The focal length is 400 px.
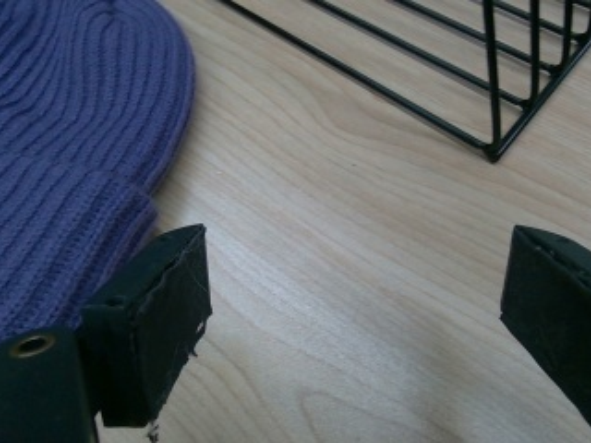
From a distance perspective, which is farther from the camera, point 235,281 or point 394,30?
point 394,30

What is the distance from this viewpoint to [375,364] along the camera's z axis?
12.3 cm

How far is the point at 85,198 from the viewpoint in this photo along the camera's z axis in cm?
13.9

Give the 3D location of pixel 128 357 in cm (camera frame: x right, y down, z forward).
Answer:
(-2.6, 2.1, 6.3)

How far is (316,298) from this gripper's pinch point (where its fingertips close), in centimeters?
3.2

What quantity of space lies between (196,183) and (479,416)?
0.416 ft

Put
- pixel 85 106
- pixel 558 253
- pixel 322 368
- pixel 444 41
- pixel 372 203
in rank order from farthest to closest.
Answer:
pixel 444 41 → pixel 85 106 → pixel 372 203 → pixel 322 368 → pixel 558 253

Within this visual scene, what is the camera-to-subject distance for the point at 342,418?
116 mm

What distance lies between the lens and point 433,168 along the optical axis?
0.159 meters

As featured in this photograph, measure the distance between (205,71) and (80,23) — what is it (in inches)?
2.44

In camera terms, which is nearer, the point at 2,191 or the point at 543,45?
the point at 2,191

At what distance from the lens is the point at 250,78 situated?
190 millimetres

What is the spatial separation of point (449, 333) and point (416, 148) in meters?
0.077

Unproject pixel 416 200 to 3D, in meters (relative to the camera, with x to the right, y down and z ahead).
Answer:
(0.047, -0.008, 0.152)

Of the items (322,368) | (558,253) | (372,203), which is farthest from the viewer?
(372,203)

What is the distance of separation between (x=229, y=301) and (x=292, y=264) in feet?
0.081

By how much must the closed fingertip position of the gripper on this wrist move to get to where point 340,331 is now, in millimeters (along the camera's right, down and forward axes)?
(-1, 29, 17)

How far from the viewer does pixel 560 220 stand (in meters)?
0.144

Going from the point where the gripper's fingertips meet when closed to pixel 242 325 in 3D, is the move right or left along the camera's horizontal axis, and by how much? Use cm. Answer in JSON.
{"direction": "left", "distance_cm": 3.3}

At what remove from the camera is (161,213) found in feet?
0.511

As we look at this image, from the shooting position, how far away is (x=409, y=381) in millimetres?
120

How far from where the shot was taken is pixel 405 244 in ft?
0.470

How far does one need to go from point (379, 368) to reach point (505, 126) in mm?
117

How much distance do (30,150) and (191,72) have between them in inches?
2.76

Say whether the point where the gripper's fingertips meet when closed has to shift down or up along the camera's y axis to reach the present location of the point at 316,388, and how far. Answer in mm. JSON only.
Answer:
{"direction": "down", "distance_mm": 44}

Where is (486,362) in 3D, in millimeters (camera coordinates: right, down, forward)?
(60, 44, 121)

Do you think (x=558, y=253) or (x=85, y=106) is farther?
(x=85, y=106)
